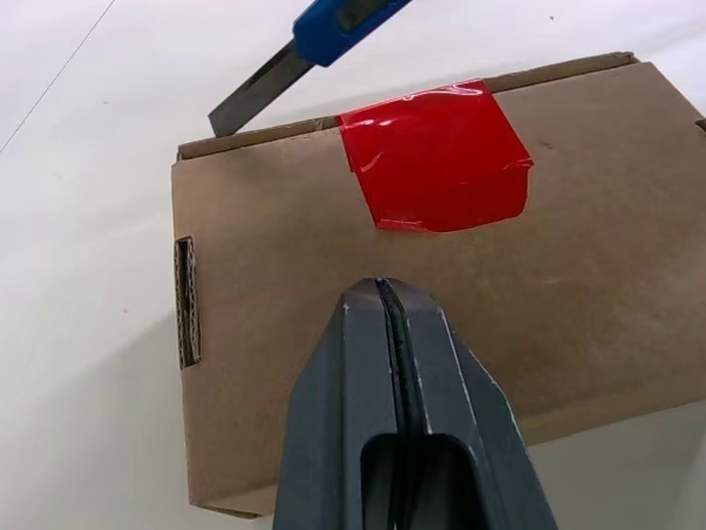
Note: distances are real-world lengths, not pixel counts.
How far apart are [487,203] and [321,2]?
0.066 meters

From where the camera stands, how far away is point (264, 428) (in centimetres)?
8.9

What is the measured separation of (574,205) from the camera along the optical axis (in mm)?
116

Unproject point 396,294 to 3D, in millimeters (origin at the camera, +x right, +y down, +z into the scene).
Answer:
(7, 5, 79)

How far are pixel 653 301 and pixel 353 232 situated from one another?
0.068 m

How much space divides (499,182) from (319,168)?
0.048 metres

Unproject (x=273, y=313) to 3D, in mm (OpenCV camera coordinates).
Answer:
(-18, 11, 107)

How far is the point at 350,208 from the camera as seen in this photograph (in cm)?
11.9

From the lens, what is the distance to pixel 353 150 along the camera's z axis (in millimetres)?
129

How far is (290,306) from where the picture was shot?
4.24 inches

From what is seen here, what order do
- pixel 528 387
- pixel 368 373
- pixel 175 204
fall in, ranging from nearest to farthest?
pixel 368 373, pixel 528 387, pixel 175 204

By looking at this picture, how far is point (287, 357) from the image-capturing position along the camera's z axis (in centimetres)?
10.0

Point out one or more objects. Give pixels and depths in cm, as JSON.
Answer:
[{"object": "slim blue cutter", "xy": [325, 36], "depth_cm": 11.8}, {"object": "red tape", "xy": [438, 156], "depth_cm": 12.0}]

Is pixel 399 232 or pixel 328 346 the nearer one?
pixel 328 346

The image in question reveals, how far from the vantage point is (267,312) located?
4.21 inches

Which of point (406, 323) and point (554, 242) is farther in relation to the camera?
point (554, 242)

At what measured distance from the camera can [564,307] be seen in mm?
100

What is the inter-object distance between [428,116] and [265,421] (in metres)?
0.092
